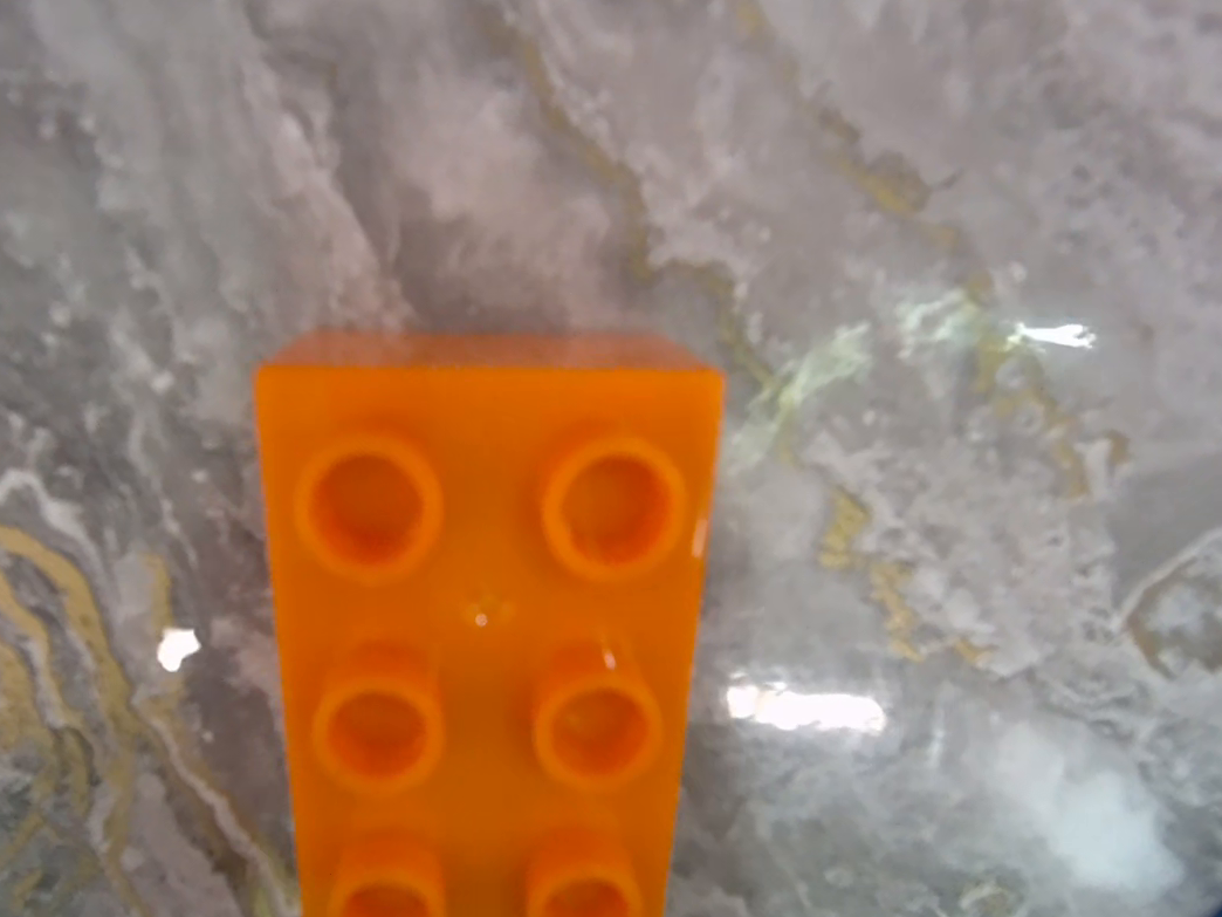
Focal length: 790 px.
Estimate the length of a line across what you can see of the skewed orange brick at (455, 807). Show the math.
True size ~ 3.1 cm
Edges: (293, 807), (674, 807)
Apparent size = 674 - 293 = 381 px
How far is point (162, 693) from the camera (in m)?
0.082
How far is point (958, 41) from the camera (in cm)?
6.3
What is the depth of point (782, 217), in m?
0.067
